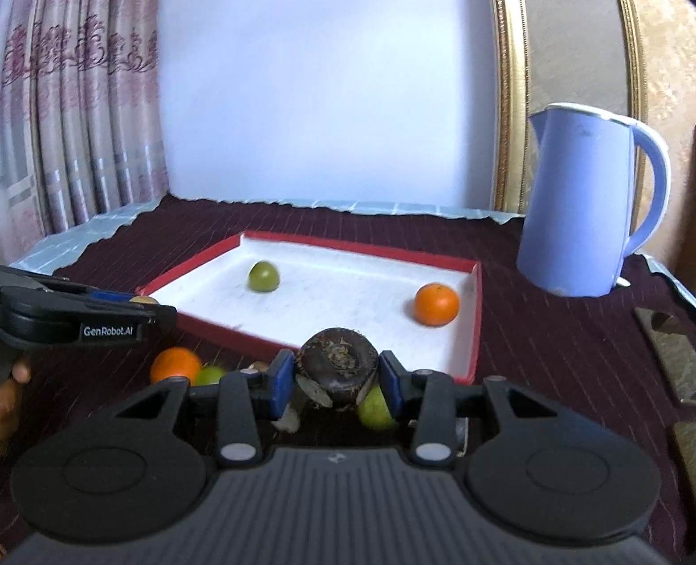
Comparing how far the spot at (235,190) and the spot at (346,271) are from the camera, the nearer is the spot at (346,271).
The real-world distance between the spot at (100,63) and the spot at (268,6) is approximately 61 centimetres.
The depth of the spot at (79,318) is 11 centimetres.
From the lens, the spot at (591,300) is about 31 centimetres away.
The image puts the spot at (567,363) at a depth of 24 centimetres.
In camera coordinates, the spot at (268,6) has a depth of 76 centimetres.
